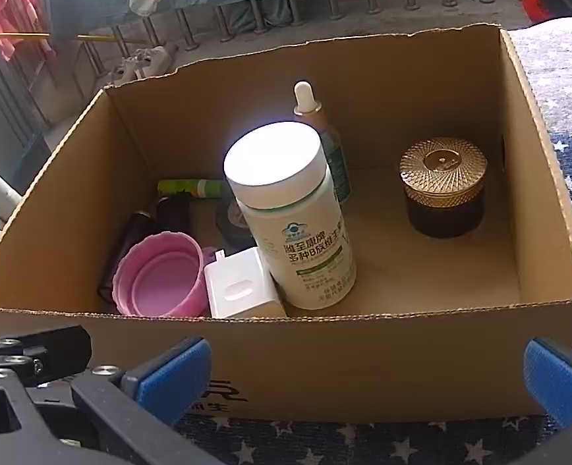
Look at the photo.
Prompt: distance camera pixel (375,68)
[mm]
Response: 334

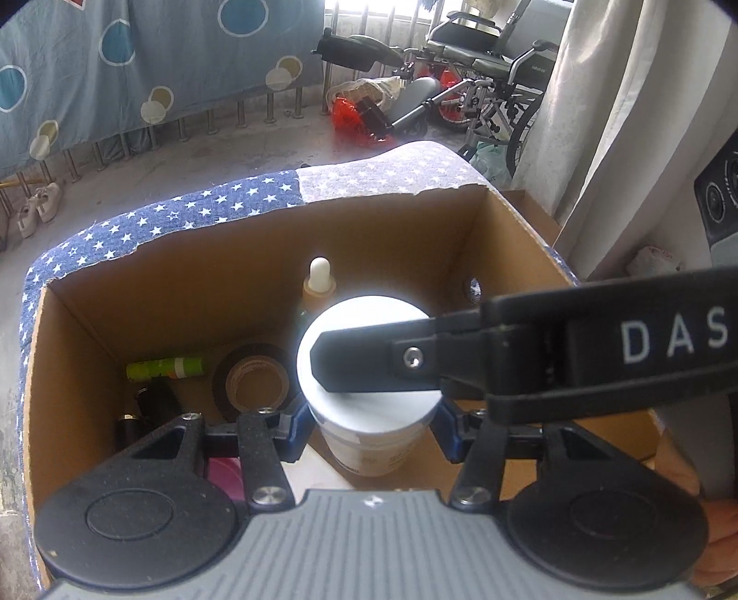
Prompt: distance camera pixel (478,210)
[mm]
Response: 249

